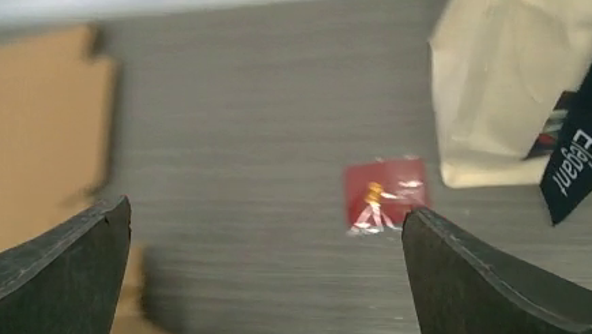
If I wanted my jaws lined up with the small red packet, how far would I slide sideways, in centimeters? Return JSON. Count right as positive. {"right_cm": 9.5}
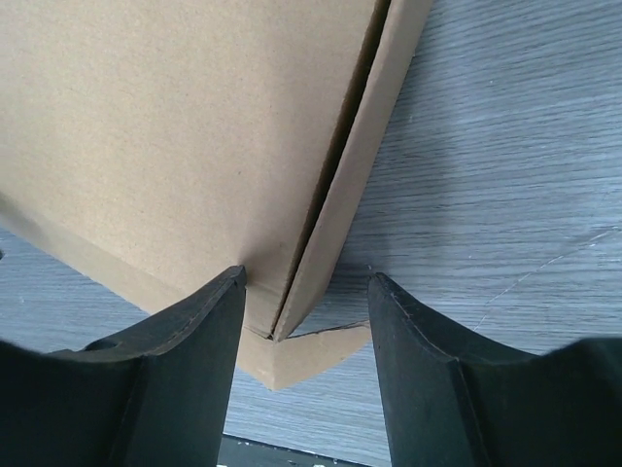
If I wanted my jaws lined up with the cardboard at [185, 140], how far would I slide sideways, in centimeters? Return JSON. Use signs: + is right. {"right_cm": -4.6}
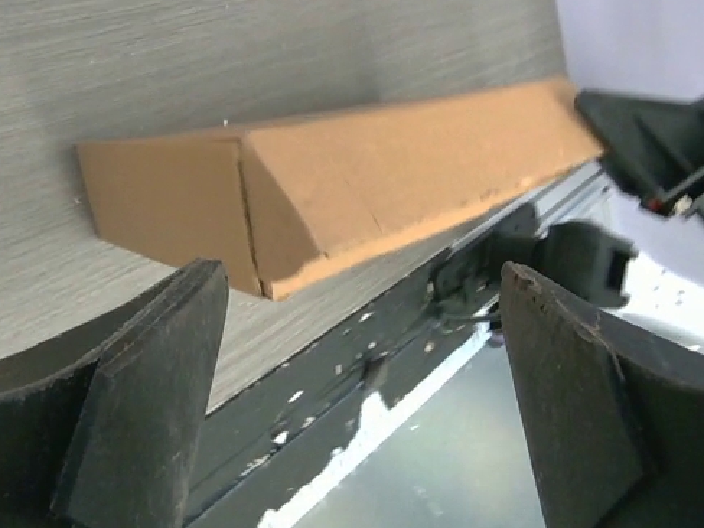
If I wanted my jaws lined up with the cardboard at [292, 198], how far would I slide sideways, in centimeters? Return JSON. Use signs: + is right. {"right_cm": -2.7}
